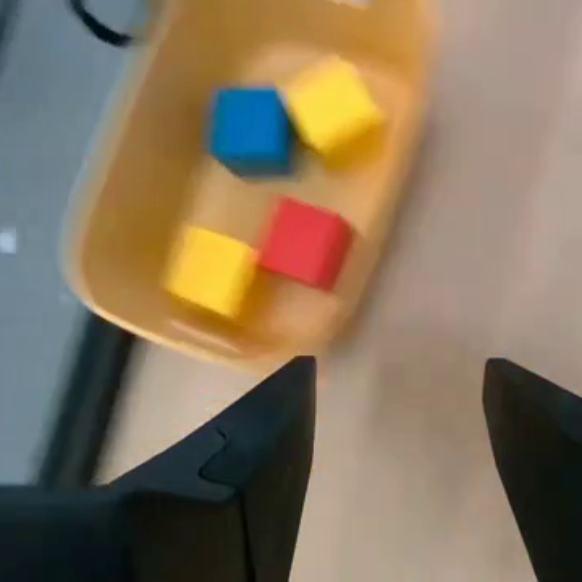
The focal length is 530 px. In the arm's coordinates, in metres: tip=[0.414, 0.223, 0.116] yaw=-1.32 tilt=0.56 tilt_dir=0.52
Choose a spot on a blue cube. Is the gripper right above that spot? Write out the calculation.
Blue cube: at (253, 136)
Going straight down, the gripper lands at: (427, 392)
Offset right in the image ≈ -0.066 m
Offset up in the image ≈ 0.102 m
Image right, in the arm's axes = (cos(yaw), sin(yaw)) = (cos(-1.32), sin(-1.32)) = (0.248, -0.969)
Image up, in the arm's axes = (-sin(yaw), cos(yaw)) = (0.969, 0.248)
Move = offset right * image right + offset up * image up = -0.066 * (0.248, -0.969) + 0.102 * (0.969, 0.248) = (0.082, 0.089) m
Target = tip + move = (0.414, 0.223) + (0.082, 0.089) = (0.496, 0.312) m
Length of the move = sqrt(0.082^2 + 0.089^2) = 0.121 m
Lined up (within 0.02 m)? 0.121 >= 0.02, so no
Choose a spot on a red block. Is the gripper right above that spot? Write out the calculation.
Red block: at (311, 233)
Going straight down, the gripper lands at: (427, 392)
Offset right in the image ≈ -0.041 m
Offset up in the image ≈ 0.060 m
Image right, in the arm's axes = (cos(yaw), sin(yaw)) = (cos(-1.32), sin(-1.32)) = (0.248, -0.969)
Image up, in the arm's axes = (-sin(yaw), cos(yaw)) = (0.969, 0.248)
Move = offset right * image right + offset up * image up = -0.041 * (0.248, -0.969) + 0.060 * (0.969, 0.248) = (0.048, 0.055) m
Target = tip + move = (0.414, 0.223) + (0.048, 0.055) = (0.462, 0.278) m
Length of the move = sqrt(0.048^2 + 0.055^2) = 0.073 m
Lined up (within 0.02 m)? 0.073 >= 0.02, so no
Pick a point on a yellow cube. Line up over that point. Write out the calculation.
Yellow cube: at (210, 275)
Going straight down, the gripper lands at: (427, 392)
Offset right in the image ≈ -0.082 m
Offset up in the image ≈ 0.046 m
Image right, in the arm's axes = (cos(yaw), sin(yaw)) = (cos(-1.32), sin(-1.32)) = (0.248, -0.969)
Image up, in the arm's axes = (-sin(yaw), cos(yaw)) = (0.969, 0.248)
Move = offset right * image right + offset up * image up = -0.082 * (0.248, -0.969) + 0.046 * (0.969, 0.248) = (0.024, 0.091) m
Target = tip + move = (0.414, 0.223) + (0.024, 0.091) = (0.438, 0.314) m
Length of the move = sqrt(0.024^2 + 0.091^2) = 0.094 m
Lined up before moving (within 0.02 m)? 0.094 >= 0.02, so no
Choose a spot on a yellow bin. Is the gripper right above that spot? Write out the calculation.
Yellow bin: at (225, 42)
Going straight down, the gripper lands at: (427, 392)
Offset right in the image ≈ -0.081 m
Offset up in the image ≈ 0.148 m
Image right, in the arm's axes = (cos(yaw), sin(yaw)) = (cos(-1.32), sin(-1.32)) = (0.248, -0.969)
Image up, in the arm's axes = (-sin(yaw), cos(yaw)) = (0.969, 0.248)
Move = offset right * image right + offset up * image up = -0.081 * (0.248, -0.969) + 0.148 * (0.969, 0.248) = (0.123, 0.115) m
Target = tip + move = (0.414, 0.223) + (0.123, 0.115) = (0.537, 0.338) m
Length of the move = sqrt(0.123^2 + 0.115^2) = 0.168 m
Lined up (within 0.02 m)? 0.168 >= 0.02, so no
